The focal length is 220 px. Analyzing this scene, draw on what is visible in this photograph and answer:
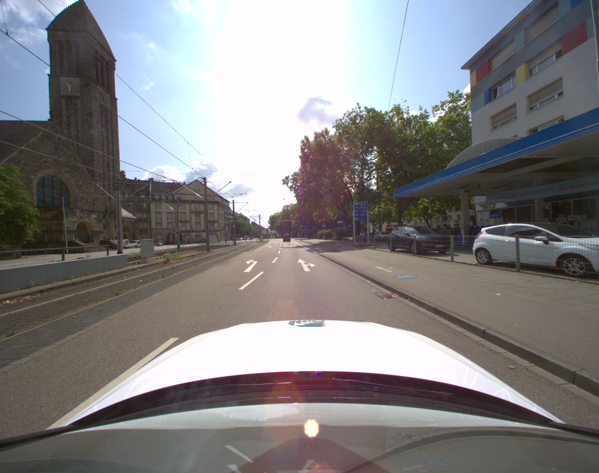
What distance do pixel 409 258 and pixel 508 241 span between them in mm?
3980

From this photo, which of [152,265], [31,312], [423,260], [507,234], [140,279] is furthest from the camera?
[152,265]

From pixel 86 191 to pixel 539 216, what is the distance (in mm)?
63149

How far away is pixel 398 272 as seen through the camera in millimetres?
7706

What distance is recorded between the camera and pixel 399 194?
18.8 meters

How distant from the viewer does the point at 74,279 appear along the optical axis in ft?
25.7

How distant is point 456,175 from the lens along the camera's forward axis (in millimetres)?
12692

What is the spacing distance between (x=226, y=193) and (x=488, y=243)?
21.4 metres

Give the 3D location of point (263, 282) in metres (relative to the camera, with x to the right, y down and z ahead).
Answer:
(-1.29, 1.50, 7.20)

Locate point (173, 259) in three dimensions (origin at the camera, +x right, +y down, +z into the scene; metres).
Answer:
(-8.31, 1.56, 14.35)

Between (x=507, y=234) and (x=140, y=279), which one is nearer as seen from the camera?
(x=507, y=234)

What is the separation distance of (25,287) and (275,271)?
747 cm

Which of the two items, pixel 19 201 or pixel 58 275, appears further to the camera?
pixel 19 201

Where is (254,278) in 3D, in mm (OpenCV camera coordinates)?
(-1699, 1495, 7790)

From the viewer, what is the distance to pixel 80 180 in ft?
131

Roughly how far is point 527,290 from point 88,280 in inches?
506

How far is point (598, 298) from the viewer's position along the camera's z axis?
411 cm

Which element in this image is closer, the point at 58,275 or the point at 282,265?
the point at 58,275

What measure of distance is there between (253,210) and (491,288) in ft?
117

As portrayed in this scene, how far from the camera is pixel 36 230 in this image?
86.6 feet

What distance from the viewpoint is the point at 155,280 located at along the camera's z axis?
786 centimetres

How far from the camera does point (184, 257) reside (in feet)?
52.4

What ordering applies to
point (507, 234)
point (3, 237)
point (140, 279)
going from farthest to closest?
point (3, 237)
point (140, 279)
point (507, 234)
